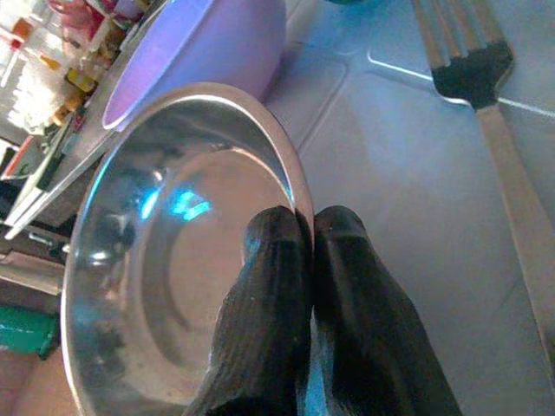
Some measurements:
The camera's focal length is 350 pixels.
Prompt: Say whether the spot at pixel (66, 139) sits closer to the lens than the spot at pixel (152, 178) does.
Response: nope

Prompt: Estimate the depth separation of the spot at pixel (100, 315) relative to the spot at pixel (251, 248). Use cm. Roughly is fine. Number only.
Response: 9

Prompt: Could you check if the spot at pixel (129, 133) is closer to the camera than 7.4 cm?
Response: nope

